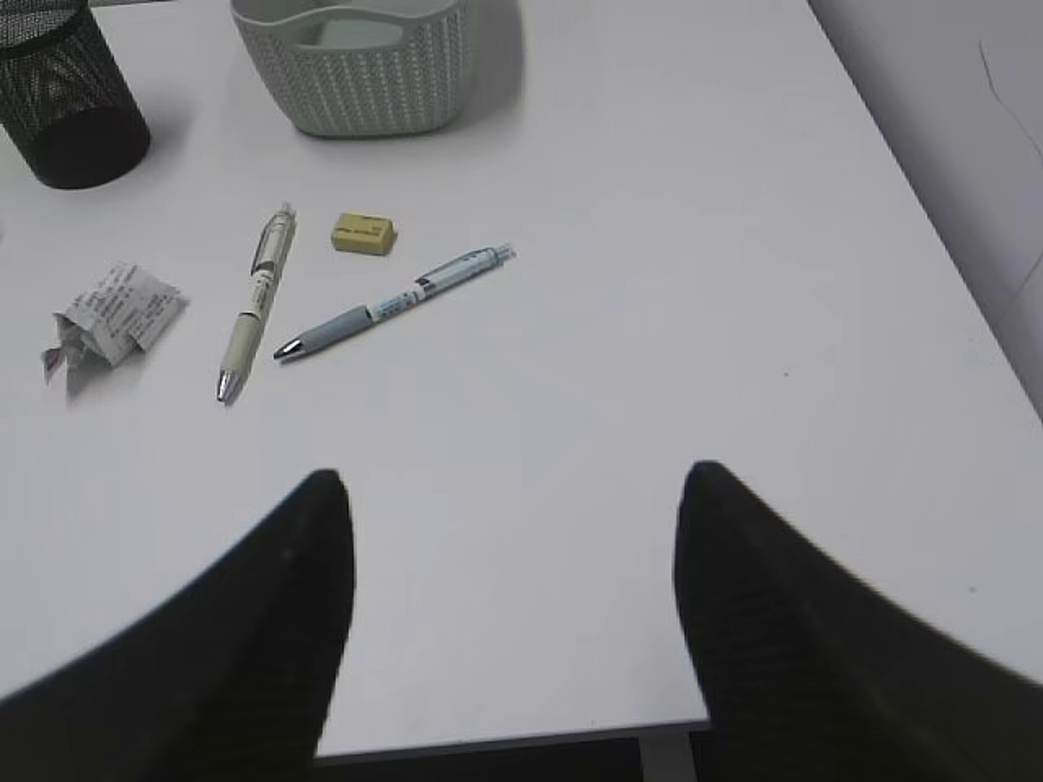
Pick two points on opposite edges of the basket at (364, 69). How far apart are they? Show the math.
Actual span ≈ 13.2 cm
Opposite edges: (256, 68), (471, 68)
Span in the image = 471 − 256 = 215 px
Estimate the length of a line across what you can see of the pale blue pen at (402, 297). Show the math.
Actual span ≈ 14.5 cm
Opposite edges: (275, 359), (510, 246)
Span in the image = √((510 − 275)² + (359 − 246)²) = 261 px
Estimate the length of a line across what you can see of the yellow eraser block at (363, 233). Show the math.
Actual span ≈ 3.5 cm
Opposite edges: (335, 231), (394, 237)
Span in the image = √((394 − 335)² + (237 − 231)²) = 59 px
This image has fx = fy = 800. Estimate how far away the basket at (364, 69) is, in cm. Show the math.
Depth = focal length × actual span ÷ span in the image = 800 × 13.2 ÷ 215 = 49.1 cm
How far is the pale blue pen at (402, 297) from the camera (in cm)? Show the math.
Depth = focal length × actual span ÷ span in the image = 800 × 14.5 ÷ 261 = 44.4 cm
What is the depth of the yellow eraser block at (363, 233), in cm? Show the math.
Depth = focal length × actual span ÷ span in the image = 800 × 3.5 ÷ 59 = 47.5 cm
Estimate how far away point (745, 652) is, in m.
0.092
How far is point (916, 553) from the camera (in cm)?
34.1
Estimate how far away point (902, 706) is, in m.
0.063
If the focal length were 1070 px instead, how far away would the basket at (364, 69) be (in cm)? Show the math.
Depth = focal length × actual span ÷ span in the image = 1070 × 13.2 ÷ 215 = 65.7 cm
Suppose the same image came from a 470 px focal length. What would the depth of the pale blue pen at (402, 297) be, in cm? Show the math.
Depth = focal length × actual span ÷ span in the image = 470 × 14.5 ÷ 261 = 26.1 cm
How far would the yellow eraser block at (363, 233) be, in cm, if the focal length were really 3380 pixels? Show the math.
Depth = focal length × actual span ÷ span in the image = 3380 × 3.5 ÷ 59 = 200.5 cm
